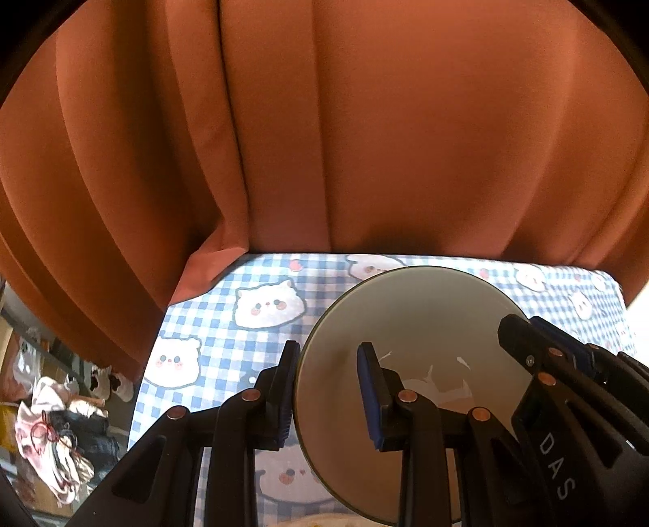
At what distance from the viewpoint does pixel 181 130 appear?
0.27 metres

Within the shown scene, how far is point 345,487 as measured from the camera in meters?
0.07

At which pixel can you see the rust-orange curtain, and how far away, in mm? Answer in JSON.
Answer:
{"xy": [365, 142], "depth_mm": 256}

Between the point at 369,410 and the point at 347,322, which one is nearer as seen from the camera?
the point at 369,410

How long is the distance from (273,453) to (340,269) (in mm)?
278

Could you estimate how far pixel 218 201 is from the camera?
0.26 metres

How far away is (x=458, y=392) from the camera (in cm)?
12.0

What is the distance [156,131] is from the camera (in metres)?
0.25

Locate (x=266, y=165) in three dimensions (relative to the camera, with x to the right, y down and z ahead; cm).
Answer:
(-7.0, -13.6, 25.9)

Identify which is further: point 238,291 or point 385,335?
point 238,291

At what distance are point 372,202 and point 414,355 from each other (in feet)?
0.83

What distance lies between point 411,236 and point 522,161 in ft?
0.74

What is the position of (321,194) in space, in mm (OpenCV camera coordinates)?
(-7, -115, 311)

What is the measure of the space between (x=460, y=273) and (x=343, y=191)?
23.5 cm

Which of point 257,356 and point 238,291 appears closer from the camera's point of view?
point 257,356

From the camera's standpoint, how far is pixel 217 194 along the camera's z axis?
10.08 inches

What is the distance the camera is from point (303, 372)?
0.311ft

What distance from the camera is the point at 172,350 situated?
29.2 cm
